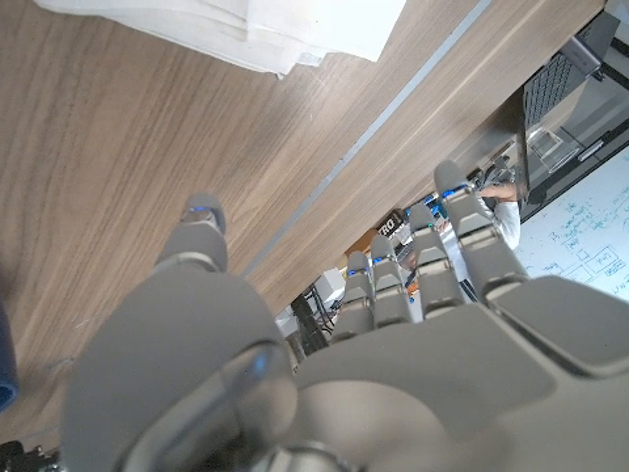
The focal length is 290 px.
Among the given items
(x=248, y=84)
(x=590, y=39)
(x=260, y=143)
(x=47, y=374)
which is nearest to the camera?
(x=248, y=84)

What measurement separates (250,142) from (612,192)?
215.2 centimetres

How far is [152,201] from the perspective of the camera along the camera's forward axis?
27.8 cm

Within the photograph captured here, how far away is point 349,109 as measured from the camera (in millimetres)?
337

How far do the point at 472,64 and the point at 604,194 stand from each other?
1.851 m

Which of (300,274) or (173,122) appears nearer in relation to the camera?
(173,122)

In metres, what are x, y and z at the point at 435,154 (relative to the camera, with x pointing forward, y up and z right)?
(0.566, 0.143, 0.232)

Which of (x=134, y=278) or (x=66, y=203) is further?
(x=134, y=278)

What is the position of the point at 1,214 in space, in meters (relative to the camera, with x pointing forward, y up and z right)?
(0.213, 0.014, -0.230)

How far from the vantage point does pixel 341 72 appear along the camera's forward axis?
29.1 cm

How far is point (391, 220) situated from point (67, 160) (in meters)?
0.721

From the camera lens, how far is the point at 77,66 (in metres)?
0.178

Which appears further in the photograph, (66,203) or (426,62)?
(426,62)

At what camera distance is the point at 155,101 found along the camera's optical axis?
0.709ft

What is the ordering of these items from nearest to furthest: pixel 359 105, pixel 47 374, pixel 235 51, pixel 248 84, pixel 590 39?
pixel 235 51, pixel 248 84, pixel 359 105, pixel 47 374, pixel 590 39

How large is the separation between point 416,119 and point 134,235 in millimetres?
390

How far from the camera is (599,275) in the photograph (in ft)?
5.302

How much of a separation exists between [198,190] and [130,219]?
0.068 metres

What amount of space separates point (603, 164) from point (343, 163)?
2.012 meters

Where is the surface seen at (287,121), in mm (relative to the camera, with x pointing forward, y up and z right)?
(298, 106, -27)

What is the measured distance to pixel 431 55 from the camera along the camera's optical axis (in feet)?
1.141

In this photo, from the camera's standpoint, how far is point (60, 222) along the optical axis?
0.793 ft

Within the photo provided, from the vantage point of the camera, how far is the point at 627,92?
174.9 cm
